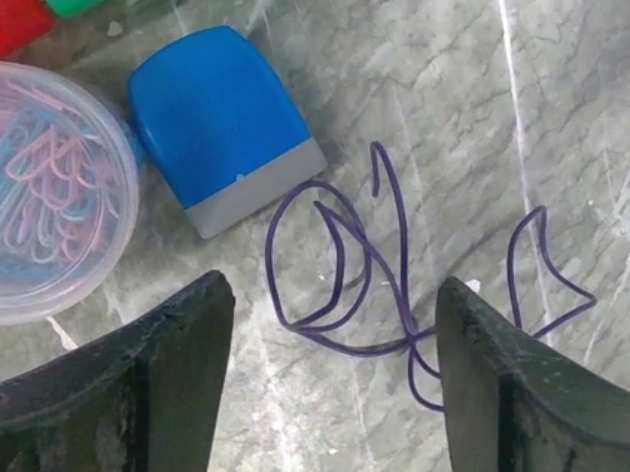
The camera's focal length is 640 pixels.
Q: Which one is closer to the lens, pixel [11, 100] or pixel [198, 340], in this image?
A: That would be pixel [198, 340].
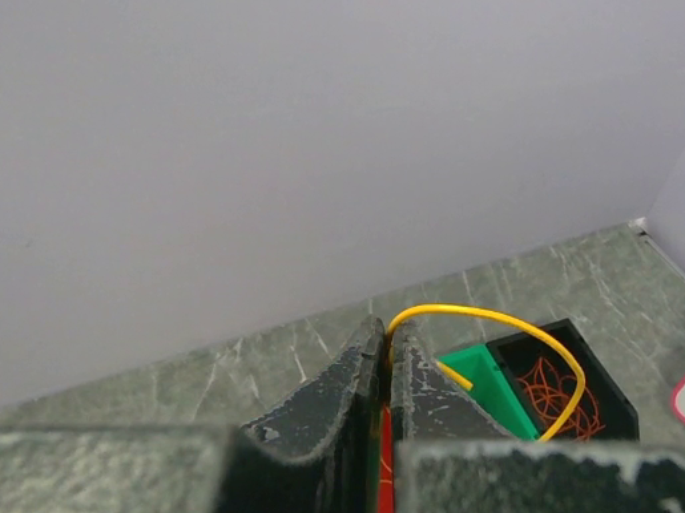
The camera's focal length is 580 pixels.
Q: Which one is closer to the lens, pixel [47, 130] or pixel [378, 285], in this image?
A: That would be pixel [47, 130].
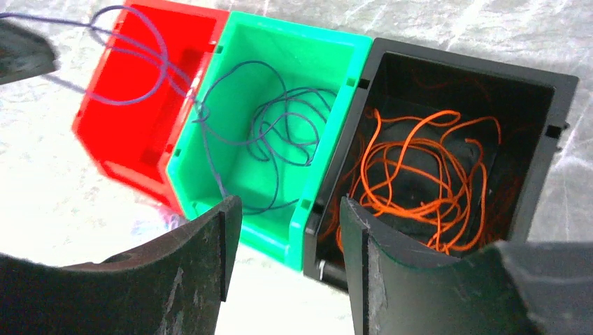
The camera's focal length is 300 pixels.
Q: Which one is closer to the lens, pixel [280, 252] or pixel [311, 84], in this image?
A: That would be pixel [280, 252].
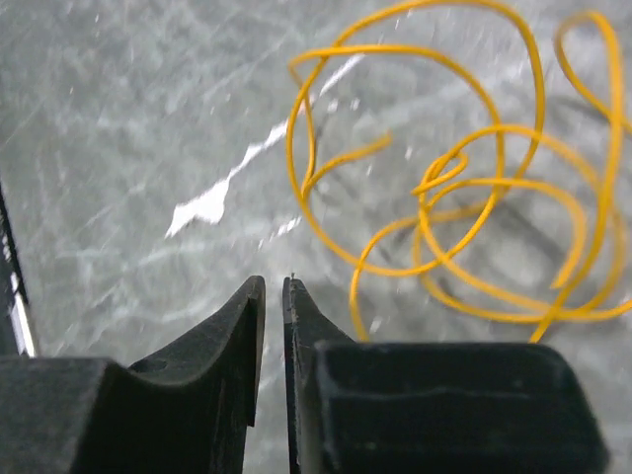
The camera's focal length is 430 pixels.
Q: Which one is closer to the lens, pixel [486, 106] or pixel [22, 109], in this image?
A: That would be pixel [486, 106].
